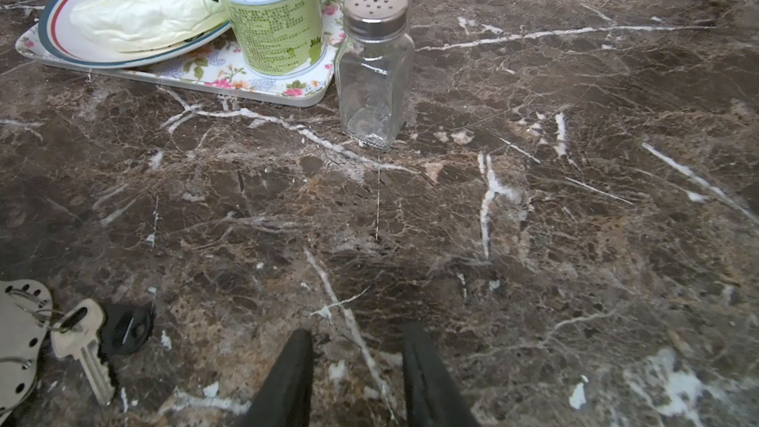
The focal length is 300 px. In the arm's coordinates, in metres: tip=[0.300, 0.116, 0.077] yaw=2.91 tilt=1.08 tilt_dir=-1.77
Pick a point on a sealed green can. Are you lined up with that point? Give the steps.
Sealed green can: pixel (271, 12)
Where the gripper would land if lowered straight down: (361, 363)
Gap right in the image ≈ -0.058 m
Gap up in the image ≈ 0.192 m
Image right, in the arm's axes = (cos(yaw), sin(yaw)) = (cos(2.91), sin(2.91)) = (-0.973, 0.230)
Image up, in the arm's axes = (-sin(yaw), cos(yaw)) = (-0.230, -0.973)
Move = gap right × image right + gap up × image up = -0.058 × (-0.973, 0.230) + 0.192 × (-0.230, -0.973) = (0.012, -0.200) m
New position = tip + move = (0.300, 0.116) + (0.012, -0.200) = (0.312, -0.084) m
Length of the move = √(0.012² + (-0.200)²) = 0.200 m
Lined up (within 0.02 m)? 0.200 ≥ 0.02, so no
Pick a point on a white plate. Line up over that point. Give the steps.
White plate: pixel (85, 47)
Where the gripper would land if lowered straight down: (361, 363)
Gap right in the image ≈ -0.232 m
Gap up in the image ≈ 0.217 m
Image right, in the arm's axes = (cos(yaw), sin(yaw)) = (cos(2.91), sin(2.91)) = (-0.973, 0.230)
Image up, in the arm's axes = (-sin(yaw), cos(yaw)) = (-0.230, -0.973)
Move = gap right × image right + gap up × image up = -0.232 × (-0.973, 0.230) + 0.217 × (-0.230, -0.973) = (0.176, -0.265) m
New position = tip + move = (0.300, 0.116) + (0.176, -0.265) = (0.476, -0.149) m
Length of the move = √(0.176² + (-0.265)²) = 0.318 m
Lined up before the move (within 0.02 m)? 0.318 ≥ 0.02, so no
